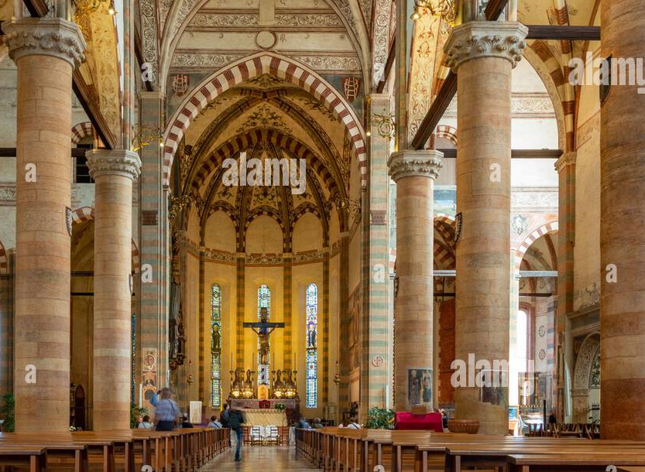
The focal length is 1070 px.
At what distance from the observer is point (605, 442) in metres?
6.96

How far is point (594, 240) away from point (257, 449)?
11416mm

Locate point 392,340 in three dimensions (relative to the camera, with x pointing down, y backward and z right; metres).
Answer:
(2.91, -29.94, 1.95)

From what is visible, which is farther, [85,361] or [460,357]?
[85,361]

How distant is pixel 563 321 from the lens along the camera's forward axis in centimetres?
2588

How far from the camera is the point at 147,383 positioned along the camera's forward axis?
28.0 meters

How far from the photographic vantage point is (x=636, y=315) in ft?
25.1

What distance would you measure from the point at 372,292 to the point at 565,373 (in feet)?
19.3

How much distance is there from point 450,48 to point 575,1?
1041cm

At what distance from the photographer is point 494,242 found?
14118 millimetres

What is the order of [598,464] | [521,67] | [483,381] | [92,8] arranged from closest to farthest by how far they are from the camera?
[598,464]
[483,381]
[92,8]
[521,67]

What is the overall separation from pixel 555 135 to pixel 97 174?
1407 centimetres

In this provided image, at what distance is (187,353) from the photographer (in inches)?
1588

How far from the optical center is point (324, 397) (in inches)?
1651

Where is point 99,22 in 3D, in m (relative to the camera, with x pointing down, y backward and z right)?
(-3.92, -19.39, -4.09)

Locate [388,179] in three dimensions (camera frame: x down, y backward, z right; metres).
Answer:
(-1.55, -29.16, 1.78)

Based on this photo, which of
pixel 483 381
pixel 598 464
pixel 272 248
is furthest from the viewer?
pixel 272 248

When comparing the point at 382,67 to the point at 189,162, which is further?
the point at 189,162

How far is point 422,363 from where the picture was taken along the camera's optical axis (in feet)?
67.0

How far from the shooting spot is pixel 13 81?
2757 cm

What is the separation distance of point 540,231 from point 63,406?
735 inches

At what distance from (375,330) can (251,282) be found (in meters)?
17.0

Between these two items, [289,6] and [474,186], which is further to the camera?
[289,6]
